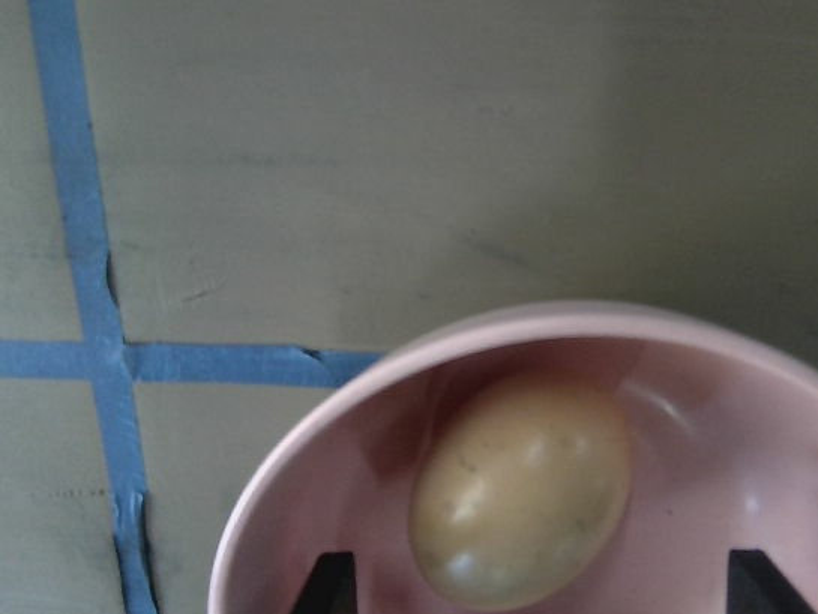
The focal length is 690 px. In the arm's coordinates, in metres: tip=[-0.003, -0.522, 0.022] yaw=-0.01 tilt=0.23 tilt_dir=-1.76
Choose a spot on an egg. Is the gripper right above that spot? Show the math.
Egg: pixel (521, 485)
Spot straight below the gripper: (538, 575)
Offset right in the image ~ -0.004 m
Offset up in the image ~ 0.032 m
Image right, in the arm's axes = (cos(yaw), sin(yaw)) = (cos(-0.01), sin(-0.01)) = (1.000, -0.010)
Image up, in the arm's axes = (-sin(yaw), cos(yaw)) = (0.010, 1.000)
Move = offset right * image right + offset up * image up = -0.004 * (1.000, -0.010) + 0.032 * (0.010, 1.000) = (-0.004, 0.032) m
New position = tip + move = (-0.003, -0.522) + (-0.004, 0.032) = (-0.007, -0.490) m
Distance to move = sqrt((-0.004)**2 + 0.032**2) = 0.032 m
Lined up (within 0.02 m)? 0.032 >= 0.02, so no
